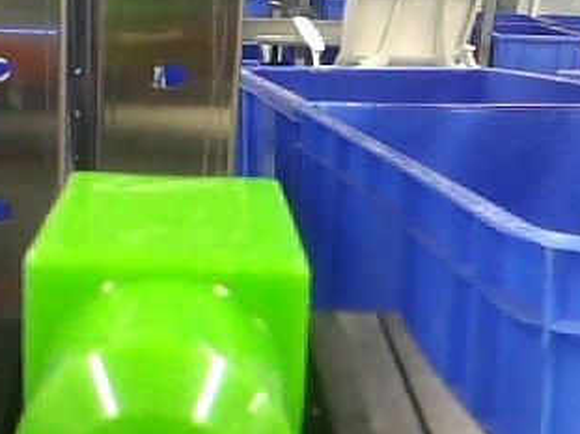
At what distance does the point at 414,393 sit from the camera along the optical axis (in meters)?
0.103

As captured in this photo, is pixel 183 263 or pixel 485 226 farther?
pixel 485 226

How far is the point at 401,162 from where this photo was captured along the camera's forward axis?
0.404m

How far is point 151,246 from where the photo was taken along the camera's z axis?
104 mm

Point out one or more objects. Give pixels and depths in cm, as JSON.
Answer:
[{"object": "blue bin", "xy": [504, 248], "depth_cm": 34.2}, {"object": "green block", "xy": [165, 239], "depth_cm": 10.7}]

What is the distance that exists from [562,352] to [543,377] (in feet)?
0.035

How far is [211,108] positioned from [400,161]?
111 millimetres

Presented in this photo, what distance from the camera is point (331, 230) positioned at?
1.805ft

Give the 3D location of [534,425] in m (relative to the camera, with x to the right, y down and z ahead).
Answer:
(0.081, 0.070, 0.342)

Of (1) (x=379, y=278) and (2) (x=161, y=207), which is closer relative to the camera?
(2) (x=161, y=207)

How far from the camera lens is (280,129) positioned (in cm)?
66.4

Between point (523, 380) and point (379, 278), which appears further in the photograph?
point (379, 278)

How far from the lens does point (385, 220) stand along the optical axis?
0.442m

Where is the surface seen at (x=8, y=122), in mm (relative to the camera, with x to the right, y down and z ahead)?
(-91, -30, 289)

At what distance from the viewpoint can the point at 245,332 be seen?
3.87 inches

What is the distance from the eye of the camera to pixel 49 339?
0.322 feet

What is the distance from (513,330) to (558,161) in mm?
465

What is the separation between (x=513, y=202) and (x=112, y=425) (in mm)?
730
